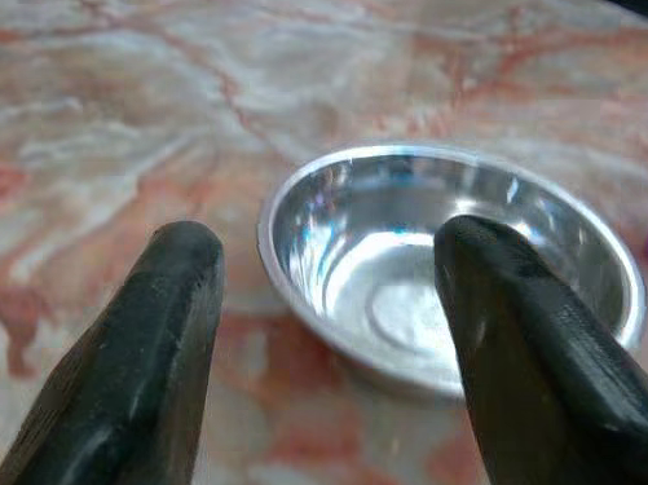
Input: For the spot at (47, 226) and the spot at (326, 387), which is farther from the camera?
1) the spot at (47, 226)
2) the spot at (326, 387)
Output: 1
